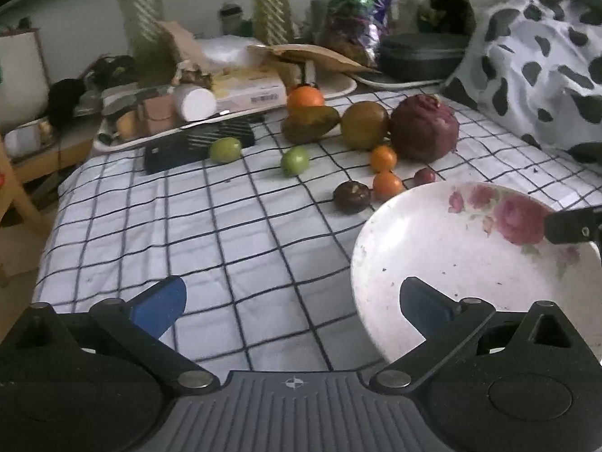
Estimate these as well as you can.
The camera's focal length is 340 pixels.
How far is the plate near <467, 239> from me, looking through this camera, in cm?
About 24.7cm.
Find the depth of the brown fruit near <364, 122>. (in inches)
The brown fruit near <364, 122> sits about 13.8in away.
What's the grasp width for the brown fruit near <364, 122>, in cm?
That'd be about 5.2cm.
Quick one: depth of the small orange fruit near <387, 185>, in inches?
Maybe 11.6in.
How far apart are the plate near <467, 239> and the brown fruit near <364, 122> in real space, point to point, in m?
Somewhere around 0.169m.
